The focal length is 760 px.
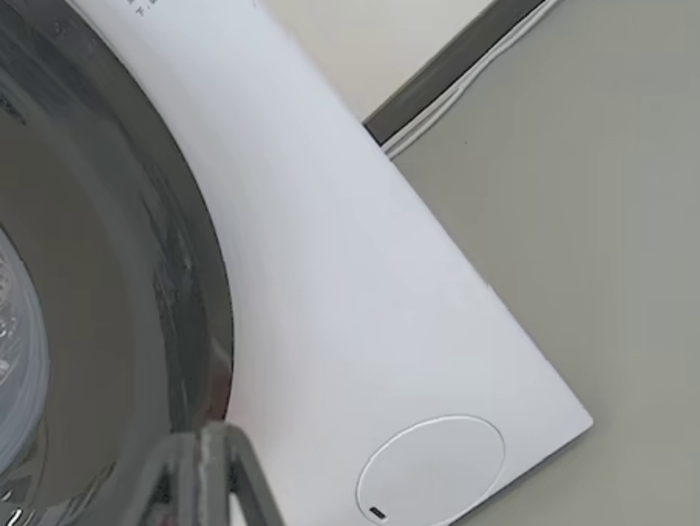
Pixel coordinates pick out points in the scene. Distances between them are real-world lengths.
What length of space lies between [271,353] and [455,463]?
0.173 m

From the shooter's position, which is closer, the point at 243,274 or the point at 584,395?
the point at 243,274

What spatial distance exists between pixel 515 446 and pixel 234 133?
310 millimetres

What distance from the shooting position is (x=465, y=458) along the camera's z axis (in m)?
0.539

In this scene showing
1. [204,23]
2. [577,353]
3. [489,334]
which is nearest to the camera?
[204,23]

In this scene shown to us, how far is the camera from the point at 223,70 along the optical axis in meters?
0.354

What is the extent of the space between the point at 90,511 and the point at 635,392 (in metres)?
0.406

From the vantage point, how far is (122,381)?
384mm

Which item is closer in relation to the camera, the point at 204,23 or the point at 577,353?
the point at 204,23

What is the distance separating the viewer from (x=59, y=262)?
13.47 inches

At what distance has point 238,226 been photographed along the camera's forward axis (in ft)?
1.290

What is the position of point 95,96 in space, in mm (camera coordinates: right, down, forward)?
(-104, -69, 303)

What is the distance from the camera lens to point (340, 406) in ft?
1.576

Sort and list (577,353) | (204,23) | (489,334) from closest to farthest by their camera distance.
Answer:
1. (204,23)
2. (489,334)
3. (577,353)

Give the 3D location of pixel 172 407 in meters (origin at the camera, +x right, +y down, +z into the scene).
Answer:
(-0.095, 0.078, 0.395)

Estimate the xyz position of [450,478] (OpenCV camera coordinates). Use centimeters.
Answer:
(6.9, 15.2, 54.4)

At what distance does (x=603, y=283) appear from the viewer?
67.3 cm

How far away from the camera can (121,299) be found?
359 mm

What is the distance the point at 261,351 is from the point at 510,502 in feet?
0.891

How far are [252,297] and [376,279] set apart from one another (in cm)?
7.1

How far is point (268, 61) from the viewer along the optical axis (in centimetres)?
36.0

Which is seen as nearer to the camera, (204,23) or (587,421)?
(204,23)

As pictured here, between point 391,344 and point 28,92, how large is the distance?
26.0cm
